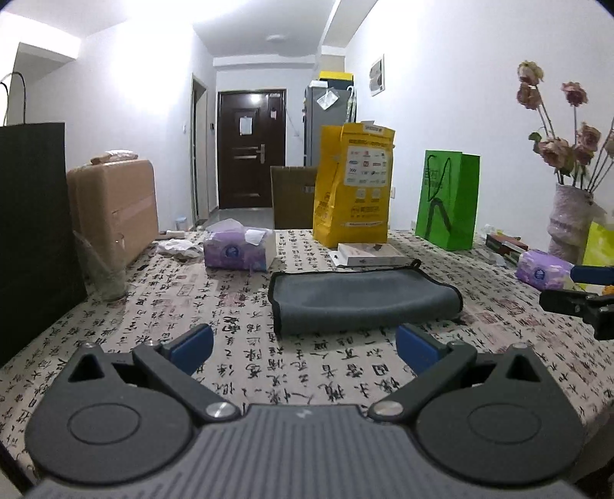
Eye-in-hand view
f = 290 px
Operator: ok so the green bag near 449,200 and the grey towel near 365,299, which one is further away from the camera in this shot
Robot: The green bag, by depth.
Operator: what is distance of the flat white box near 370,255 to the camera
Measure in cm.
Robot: Roughly 60.8 cm.
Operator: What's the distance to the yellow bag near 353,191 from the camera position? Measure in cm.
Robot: Close to 65.9 cm.
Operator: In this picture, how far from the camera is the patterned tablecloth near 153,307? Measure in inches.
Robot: The camera is 16.5 in from the patterned tablecloth near 153,307.
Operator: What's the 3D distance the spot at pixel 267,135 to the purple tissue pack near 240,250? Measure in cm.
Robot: It's about 451.4 cm.
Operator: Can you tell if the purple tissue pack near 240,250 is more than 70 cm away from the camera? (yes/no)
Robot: No
